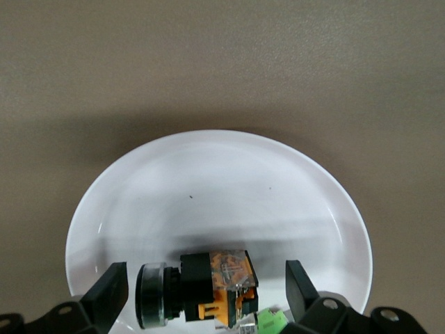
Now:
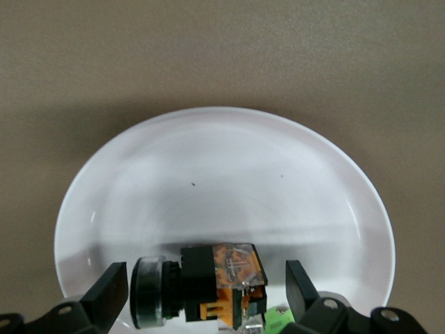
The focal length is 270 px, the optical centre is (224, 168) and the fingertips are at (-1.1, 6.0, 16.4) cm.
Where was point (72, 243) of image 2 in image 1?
[81, 245]
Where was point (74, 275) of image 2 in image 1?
[82, 275]
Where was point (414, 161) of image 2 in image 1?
[387, 172]
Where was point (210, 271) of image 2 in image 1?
[207, 275]
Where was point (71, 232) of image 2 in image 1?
[80, 238]
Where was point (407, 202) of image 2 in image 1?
[382, 209]
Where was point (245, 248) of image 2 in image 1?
[239, 254]
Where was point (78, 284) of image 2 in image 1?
[85, 284]
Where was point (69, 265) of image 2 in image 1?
[77, 265]
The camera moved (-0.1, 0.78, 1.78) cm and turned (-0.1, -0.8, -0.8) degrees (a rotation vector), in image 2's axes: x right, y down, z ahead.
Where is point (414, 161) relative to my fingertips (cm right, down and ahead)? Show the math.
Same point in image 1: (387, 172)
Lens distortion: small
Corrected for the turn = (387, 172) rotated by (0.1, 0.8, 0.8) degrees = (392, 174)
Shift in x = 392 − 414 = -22 px
Pixels from centre = 392 − 224 = 168 px
Depth = (focal length × move right − pixels from centre × move ahead) ÷ shift = (270 × (-0.1) − 168 × 1.78) ÷ (-22) = (-27 − 299.04) ÷ (-22) = -326.04 ÷ (-22) = 14.8 cm
Right of the camera ≈ 10.6 cm
Down from the camera ≈ -0.4 cm
From the fingertips = (right, down, depth) − fingertips = (10.6, -0.4, 14.8) − (-1.1, 6.0, 16.4) = (11.7, -6.4, -1.6) cm
If I closed now, would that point be between the fingertips? no
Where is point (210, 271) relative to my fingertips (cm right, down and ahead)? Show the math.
Same point in image 1: (207, 275)
Lens distortion: small
Corrected for the turn = (207, 275) rotated by (0.1, 0.8, 0.8) degrees = (209, 274)
Shift in y = 274 − 271 = 3 px, too small to triangulate
Depth by eye ≈ 13.7 cm
Right of the camera = (x − centre x) × depth ÷ focal length = (210 − 224) × 13.7 ÷ 270 = -0.7 cm
Down from the camera = (y − centre y) × depth ÷ focal length = (271 − 168) × 13.7 ÷ 270 = 5.2 cm
From the fingertips = (right, down, depth) − fingertips = (-0.7, 5.2, 13.7) − (-1.1, 6.0, 16.4) = (0.4, -0.8, -2.7) cm
If I closed now, would that point be between the fingertips? maybe
